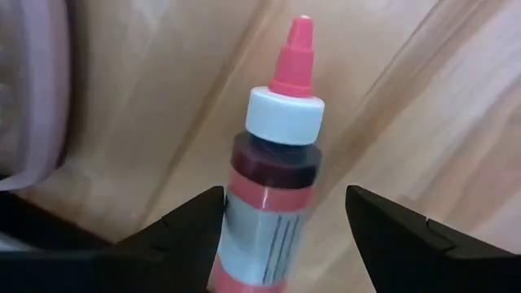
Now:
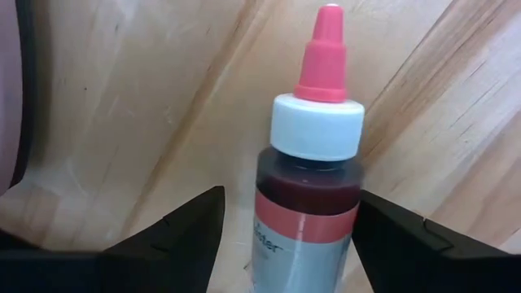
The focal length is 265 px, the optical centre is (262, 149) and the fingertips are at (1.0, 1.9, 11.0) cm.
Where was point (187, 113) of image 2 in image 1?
[202, 108]
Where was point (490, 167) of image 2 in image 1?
[470, 153]
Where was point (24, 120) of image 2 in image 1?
[68, 114]
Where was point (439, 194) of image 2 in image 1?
[424, 180]
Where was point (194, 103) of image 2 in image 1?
[208, 100]
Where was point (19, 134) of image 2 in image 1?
[63, 124]
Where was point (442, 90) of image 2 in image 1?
[423, 87]
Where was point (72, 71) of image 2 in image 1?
[107, 72]
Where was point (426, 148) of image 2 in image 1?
[411, 138]
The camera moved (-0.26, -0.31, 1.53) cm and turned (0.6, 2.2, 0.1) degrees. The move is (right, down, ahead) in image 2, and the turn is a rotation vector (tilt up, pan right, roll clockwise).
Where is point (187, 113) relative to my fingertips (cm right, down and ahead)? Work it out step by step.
In image 1: (202, 108)
Lens distortion: small
Corrected for the turn = (202, 108) rotated by (-0.6, -2.2, -0.1) degrees = (191, 111)
Parallax in x = 191 - 187 = 4 px, too small to triangulate
Depth ≈ 9.7 cm
Right of the camera = (x - centre x) * depth / focal length = (187 - 262) * 9.7 / 265 = -2.7 cm
Down from the camera = (y - centre y) * depth / focal length = (113 - 149) * 9.7 / 265 = -1.3 cm
From the fingertips = (right, down, depth) - fingertips = (-2.7, -1.3, 9.7) - (1.0, 1.9, 11.0) = (-3.7, -3.2, -1.3) cm
Between the fingers? no
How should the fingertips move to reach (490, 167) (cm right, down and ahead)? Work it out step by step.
In image 1: (470, 153)
Lens distortion: small
Corrected for the turn = (470, 153) rotated by (-0.6, -2.2, -0.1) degrees = (454, 155)
Parallax in x = 454 - 490 = -36 px
Pixels from centre = 454 - 262 = 192 px
Depth = (focal length * move right - pixels from centre * move ahead) / parallax = (265 * (-0.26) - 192 * 1.53) / (-36) = (-68.9 - 293.76) / (-36) = -362.66 / (-36) = 10.1 cm
Right of the camera = (x - centre x) * depth / focal length = (490 - 262) * 10.1 / 265 = 8.7 cm
Down from the camera = (y - centre y) * depth / focal length = (167 - 149) * 10.1 / 265 = 0.7 cm
From the fingertips = (right, down, depth) - fingertips = (8.7, 0.7, 10.1) - (1.0, 1.9, 11.0) = (7.7, -1.2, -0.9) cm
Between the fingers? no
